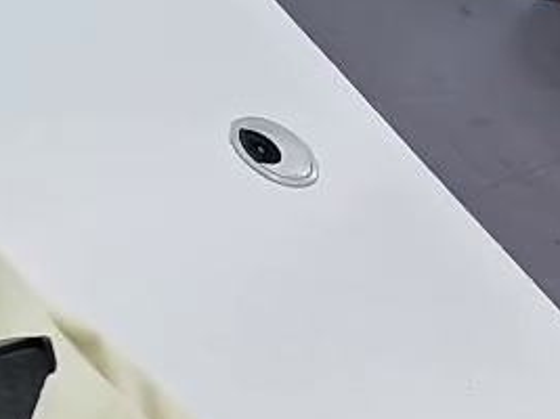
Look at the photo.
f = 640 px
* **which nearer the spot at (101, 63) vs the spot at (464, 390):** spot at (464, 390)
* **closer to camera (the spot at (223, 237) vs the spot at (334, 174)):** spot at (223, 237)
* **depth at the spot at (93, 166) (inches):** 12.8
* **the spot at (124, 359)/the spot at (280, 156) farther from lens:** spot at (280, 156)
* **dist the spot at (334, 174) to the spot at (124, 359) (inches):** 8.4
